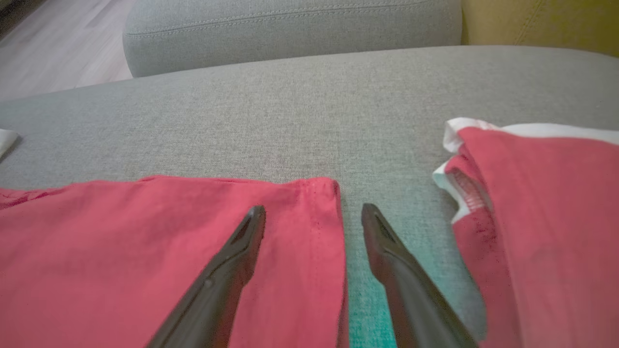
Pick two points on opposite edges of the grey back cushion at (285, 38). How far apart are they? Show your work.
Physical size ≈ 51.9 cm
Edge pixels: (123, 38), (460, 38)
Size in the image = 460 - 123 = 337 px
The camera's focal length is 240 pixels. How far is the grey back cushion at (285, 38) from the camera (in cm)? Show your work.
Distance = focal length · physical size / size in the image = 240 · 51.9 / 337 = 37.0 cm
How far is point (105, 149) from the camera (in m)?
0.167
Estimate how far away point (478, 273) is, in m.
0.094
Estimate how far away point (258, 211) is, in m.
0.100
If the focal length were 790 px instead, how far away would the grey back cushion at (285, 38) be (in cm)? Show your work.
Distance = focal length · physical size / size in the image = 790 · 51.9 / 337 = 121.7 cm
